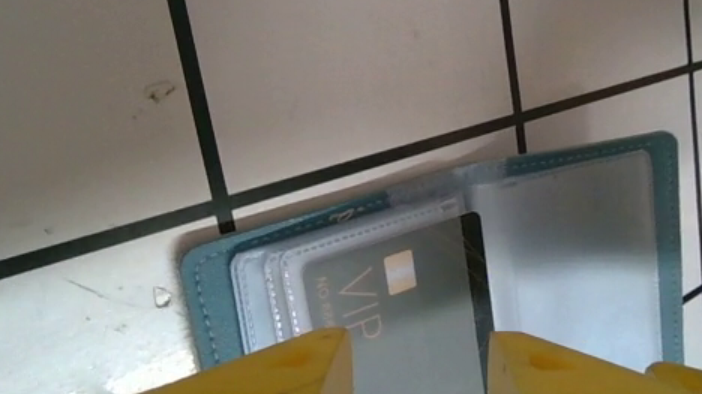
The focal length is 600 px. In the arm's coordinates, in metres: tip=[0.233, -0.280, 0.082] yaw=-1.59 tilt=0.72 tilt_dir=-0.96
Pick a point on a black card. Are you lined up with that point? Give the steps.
Black card: pixel (408, 292)
Going straight down, the gripper lands at: (271, 269)
Error right in the picture ≈ 0.038 m
Error up in the picture ≈ -0.011 m
Picture right, in the arm's axes = (cos(yaw), sin(yaw)) = (cos(-1.59), sin(-1.59)) = (-0.019, -1.000)
Picture up, in the arm's axes = (-sin(yaw), cos(yaw)) = (1.000, -0.019)
Move = error right · picture right + error up · picture up = 0.038 · (-0.019, -1.000) + (-0.011) · (1.000, -0.019) = (-0.012, -0.038) m
Goal = tip + move = (0.233, -0.280) + (-0.012, -0.038) = (0.221, -0.318) m
Distance to move = √((-0.012)² + (-0.038)²) = 0.040 m
Lined up (within 0.02 m)? 0.040 ≥ 0.02, so no
